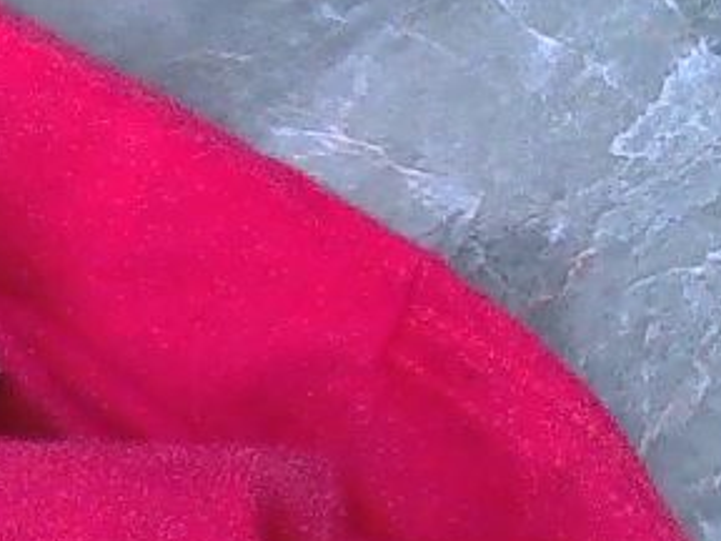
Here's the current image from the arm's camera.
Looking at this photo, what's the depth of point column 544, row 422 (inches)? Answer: 5.5in or so.
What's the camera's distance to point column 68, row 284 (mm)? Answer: Roughly 146mm from the viewpoint.
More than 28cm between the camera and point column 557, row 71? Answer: no
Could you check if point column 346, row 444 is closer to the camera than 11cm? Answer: no
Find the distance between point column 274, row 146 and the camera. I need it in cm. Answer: It's 15.5cm away.
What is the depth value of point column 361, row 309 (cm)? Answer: Point column 361, row 309 sits about 14.5cm away.
